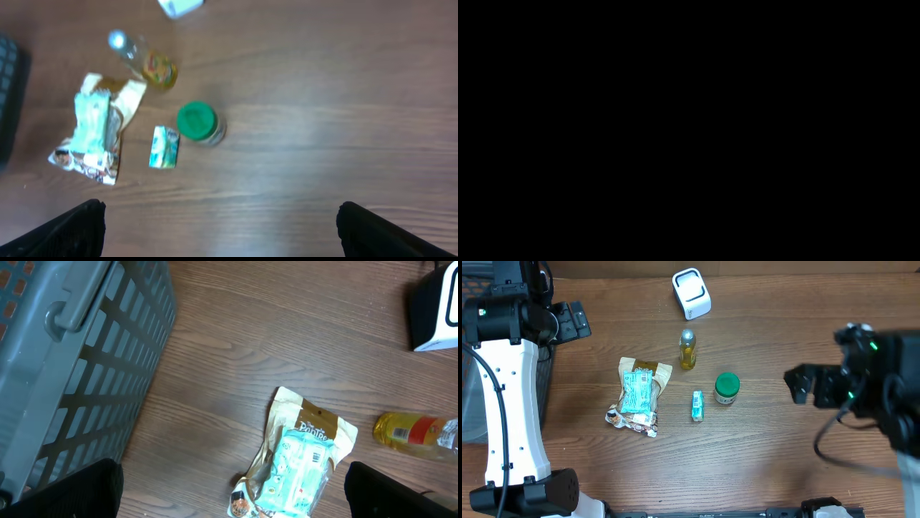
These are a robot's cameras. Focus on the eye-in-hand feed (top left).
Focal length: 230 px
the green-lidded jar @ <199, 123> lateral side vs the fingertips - Left
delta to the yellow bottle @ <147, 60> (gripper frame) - Left by 14.0 cm, up by 1.0 cm, forward by 33.9 cm
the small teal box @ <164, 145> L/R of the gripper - Left
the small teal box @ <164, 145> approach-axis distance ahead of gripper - 30.1 cm
